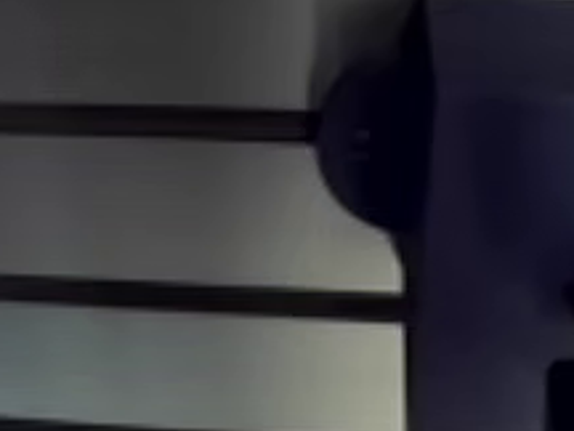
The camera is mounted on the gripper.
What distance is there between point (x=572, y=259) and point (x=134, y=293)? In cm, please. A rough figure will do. about 14cm
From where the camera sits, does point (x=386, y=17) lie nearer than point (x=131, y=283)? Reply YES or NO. YES
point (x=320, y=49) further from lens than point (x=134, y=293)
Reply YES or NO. NO
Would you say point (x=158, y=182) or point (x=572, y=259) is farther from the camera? point (x=158, y=182)
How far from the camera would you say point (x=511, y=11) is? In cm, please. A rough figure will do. about 21cm
